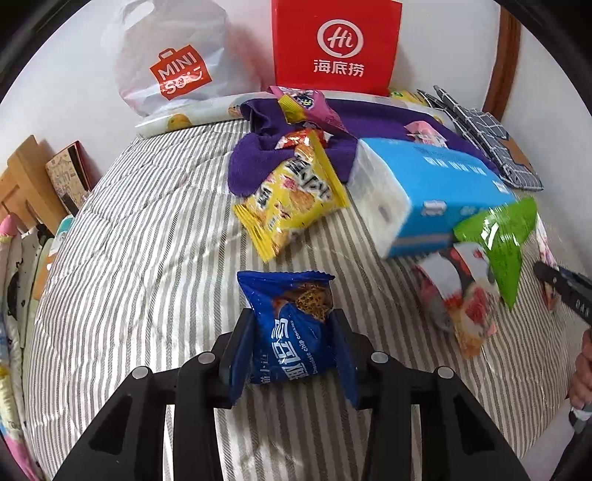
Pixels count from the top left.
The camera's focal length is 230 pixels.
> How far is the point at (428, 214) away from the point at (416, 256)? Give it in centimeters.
Roughly 4.7 centimeters.
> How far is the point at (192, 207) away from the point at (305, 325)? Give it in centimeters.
Roughly 15.2 centimeters.
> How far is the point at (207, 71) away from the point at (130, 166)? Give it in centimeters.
Roughly 19.7 centimeters.
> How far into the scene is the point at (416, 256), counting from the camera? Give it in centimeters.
Roughly 15.6 centimeters.
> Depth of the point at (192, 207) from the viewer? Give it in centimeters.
Roughly 18.9 centimeters.
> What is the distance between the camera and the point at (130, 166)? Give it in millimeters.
Roughly 252 millimeters.
